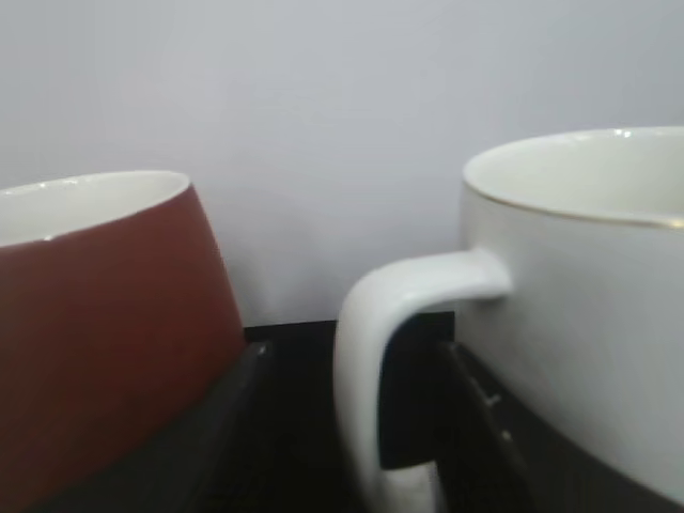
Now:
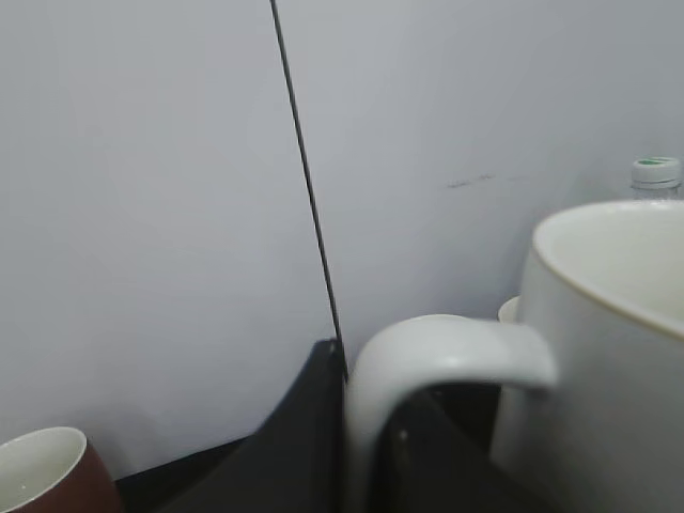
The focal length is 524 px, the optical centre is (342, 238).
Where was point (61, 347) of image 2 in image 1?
[181, 64]
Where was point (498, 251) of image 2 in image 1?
out of view
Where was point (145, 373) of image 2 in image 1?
[315, 148]
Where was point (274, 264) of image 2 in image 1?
out of view
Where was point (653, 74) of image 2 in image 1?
out of view
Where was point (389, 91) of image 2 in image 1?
out of view
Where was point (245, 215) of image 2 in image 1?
out of view
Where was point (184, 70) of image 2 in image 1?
out of view
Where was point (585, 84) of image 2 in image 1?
out of view
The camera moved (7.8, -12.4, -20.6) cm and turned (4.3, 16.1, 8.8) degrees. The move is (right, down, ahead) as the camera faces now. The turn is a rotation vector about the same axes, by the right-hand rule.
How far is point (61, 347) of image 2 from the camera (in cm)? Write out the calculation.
Same point in image 1: (181, 64)
Lens distortion: small
Corrected for the turn = (181, 64) rotated by (-4.3, -16.1, -8.8) degrees = (-21, 127)
Shift in y = 127 - 347 = -220 px
Pixels from centre = 127 - 238 = -111 px
Depth = (focal length × move down - pixels from centre × move ahead) / shift = (524 × (-12.4) - (-111) × (-20.6)) / (-220) = (-6497.6 - 2286.6) / (-220) = -8784.2 / (-220) = 39.9 cm
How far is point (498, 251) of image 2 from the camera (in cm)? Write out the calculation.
Same point in image 1: out of view, so can't triangulate
Depth ≈ 49.2 cm
